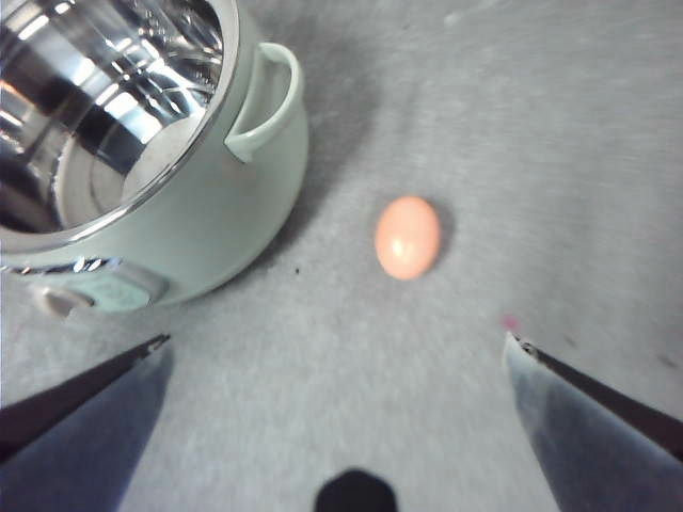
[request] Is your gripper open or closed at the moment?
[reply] It's open.
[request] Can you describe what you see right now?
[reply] I see a pale green pot with a shiny metal interior and an orange-brown egg on a gray surface, with my gripper's fingers at the lower edges of the view.
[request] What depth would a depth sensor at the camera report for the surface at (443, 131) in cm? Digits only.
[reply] 37.7
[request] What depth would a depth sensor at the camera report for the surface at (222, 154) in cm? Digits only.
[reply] 27.3
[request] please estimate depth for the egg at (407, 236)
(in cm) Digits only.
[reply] 31.8
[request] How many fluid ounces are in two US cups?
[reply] 16 fluid ounces
